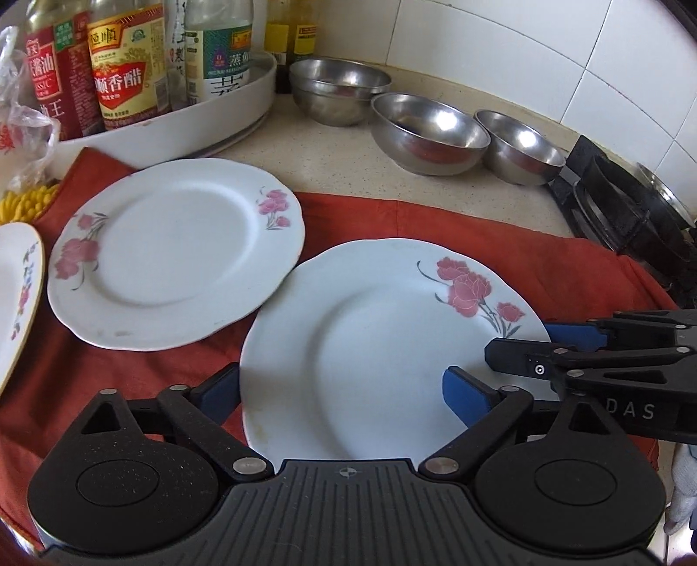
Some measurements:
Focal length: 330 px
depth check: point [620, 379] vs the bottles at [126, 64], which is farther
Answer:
The bottles at [126, 64]
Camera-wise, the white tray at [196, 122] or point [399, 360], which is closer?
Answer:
Point [399, 360]
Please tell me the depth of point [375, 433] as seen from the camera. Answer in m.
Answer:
0.143 m
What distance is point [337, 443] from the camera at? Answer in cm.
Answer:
13.7 cm
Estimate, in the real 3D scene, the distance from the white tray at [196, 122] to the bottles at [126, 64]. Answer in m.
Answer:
0.083 m
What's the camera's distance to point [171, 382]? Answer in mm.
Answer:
145 mm
